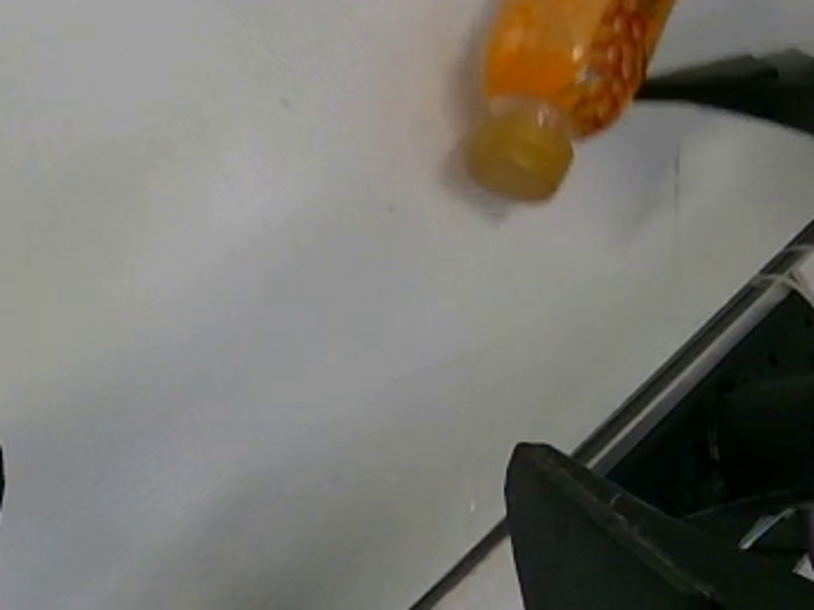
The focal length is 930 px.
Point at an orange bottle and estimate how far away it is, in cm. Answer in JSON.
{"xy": [578, 27], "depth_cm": 35.7}
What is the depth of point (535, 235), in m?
0.425
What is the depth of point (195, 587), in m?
0.322
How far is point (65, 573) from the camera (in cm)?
30.3
